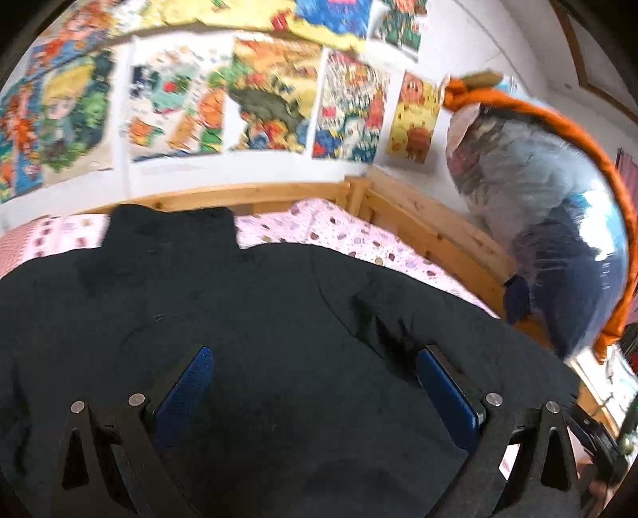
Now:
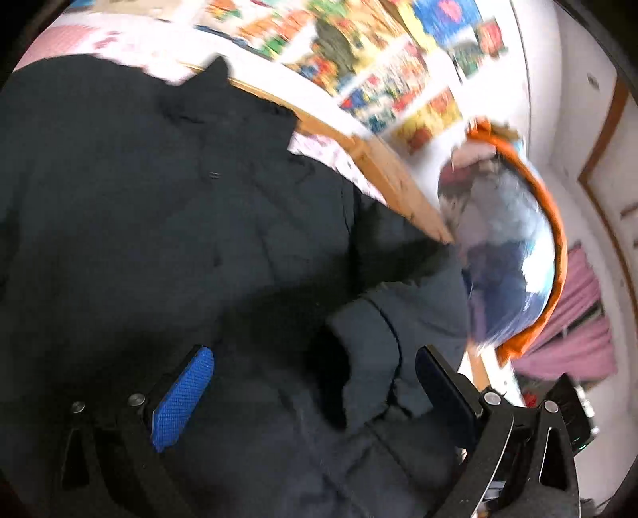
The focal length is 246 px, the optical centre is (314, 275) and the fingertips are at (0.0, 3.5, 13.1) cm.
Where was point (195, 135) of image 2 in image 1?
[134, 286]
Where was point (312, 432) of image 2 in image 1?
out of view
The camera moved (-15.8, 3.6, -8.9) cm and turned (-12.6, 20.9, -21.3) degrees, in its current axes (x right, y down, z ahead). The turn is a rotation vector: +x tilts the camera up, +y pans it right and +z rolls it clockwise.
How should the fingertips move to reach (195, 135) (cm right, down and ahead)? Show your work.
Match in image 1: (134, 286)
Lens distortion: too large to triangulate
Estimated depth ≈ 22.3 cm
Right of the camera ≈ -13.6 cm
Down from the camera ≈ -16.0 cm
Offset = (right, down, depth) - fingertips = (-13.6, -16.0, 22.3) - (0.0, 3.5, 13.1) = (-13.6, -19.5, 9.2) cm
Between the fingers? no
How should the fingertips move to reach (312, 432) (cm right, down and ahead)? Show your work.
Match in image 1: out of view, so can't triangulate
Estimated depth ≈ 14.1 cm
Right of the camera ≈ -0.1 cm
Down from the camera ≈ 10.5 cm
Offset = (right, down, depth) - fingertips = (-0.1, 10.5, 14.1) - (0.0, 3.5, 13.1) = (-0.1, 7.0, 1.0) cm
Between the fingers? no
